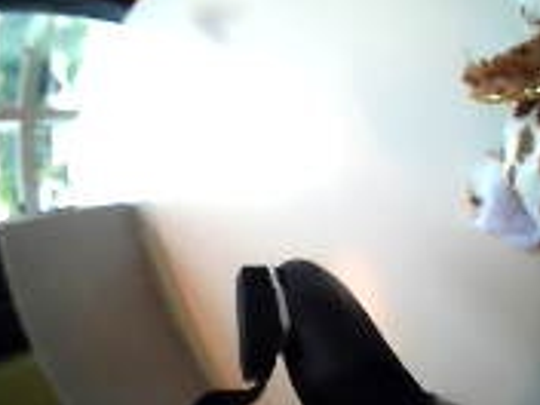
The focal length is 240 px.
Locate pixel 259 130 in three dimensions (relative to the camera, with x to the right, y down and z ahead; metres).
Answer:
(-0.007, -0.047, 0.151)

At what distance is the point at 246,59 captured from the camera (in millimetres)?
147

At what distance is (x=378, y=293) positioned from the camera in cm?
12.5

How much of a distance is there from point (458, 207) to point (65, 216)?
30.9cm

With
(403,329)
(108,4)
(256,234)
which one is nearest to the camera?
(403,329)

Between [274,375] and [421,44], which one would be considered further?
[274,375]

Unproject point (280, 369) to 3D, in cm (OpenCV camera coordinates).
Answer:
(1.1, 14.1, 17.8)

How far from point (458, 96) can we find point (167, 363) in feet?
1.081

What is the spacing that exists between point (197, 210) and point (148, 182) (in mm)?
87

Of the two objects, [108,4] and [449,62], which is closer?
[449,62]

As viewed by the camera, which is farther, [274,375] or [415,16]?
[274,375]

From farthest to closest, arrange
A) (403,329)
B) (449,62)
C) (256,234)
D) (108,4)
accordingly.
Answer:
(108,4) > (256,234) > (403,329) > (449,62)

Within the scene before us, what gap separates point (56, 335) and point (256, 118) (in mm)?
262

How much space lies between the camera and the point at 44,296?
0.509 ft

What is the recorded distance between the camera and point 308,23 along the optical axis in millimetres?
119

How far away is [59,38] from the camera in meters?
0.779

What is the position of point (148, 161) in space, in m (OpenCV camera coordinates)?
(-0.131, -0.043, 0.236)

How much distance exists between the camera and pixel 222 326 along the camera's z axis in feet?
0.696

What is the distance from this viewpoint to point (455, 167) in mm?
95

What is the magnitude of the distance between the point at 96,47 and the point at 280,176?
1530 millimetres

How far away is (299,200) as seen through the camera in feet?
0.474

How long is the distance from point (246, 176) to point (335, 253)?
77 mm

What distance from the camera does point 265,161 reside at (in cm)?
15.3
